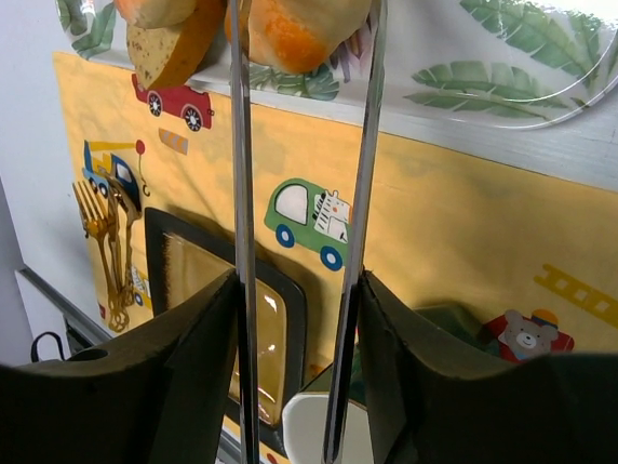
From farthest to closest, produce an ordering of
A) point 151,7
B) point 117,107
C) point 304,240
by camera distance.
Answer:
point 117,107 > point 304,240 > point 151,7

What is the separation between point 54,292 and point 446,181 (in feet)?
2.41

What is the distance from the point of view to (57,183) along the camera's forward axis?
564 mm

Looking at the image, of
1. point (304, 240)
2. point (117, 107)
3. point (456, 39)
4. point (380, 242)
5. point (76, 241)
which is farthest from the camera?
point (76, 241)

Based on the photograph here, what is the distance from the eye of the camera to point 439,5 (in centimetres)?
19.9

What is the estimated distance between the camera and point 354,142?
0.839 feet

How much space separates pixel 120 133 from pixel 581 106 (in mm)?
393

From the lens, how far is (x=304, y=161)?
28.6 cm

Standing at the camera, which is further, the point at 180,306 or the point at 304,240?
the point at 304,240

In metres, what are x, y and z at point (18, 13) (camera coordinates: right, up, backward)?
(-0.325, 0.245, -0.477)

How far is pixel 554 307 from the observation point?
21.3 centimetres

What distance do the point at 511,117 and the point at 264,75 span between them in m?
0.16

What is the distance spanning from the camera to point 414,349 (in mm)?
79

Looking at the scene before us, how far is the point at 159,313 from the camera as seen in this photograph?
1.446 ft

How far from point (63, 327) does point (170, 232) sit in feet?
1.62

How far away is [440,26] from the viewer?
0.20 metres

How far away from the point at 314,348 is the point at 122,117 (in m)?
0.28

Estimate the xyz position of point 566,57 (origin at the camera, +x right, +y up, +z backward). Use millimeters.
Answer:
(109, 73, -174)

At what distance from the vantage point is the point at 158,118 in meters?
0.37

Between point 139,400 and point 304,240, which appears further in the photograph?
point 304,240

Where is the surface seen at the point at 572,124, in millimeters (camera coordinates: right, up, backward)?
(117, 48, -184)

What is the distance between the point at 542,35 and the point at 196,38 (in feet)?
0.64

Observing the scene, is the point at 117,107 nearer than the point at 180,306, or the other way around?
the point at 180,306
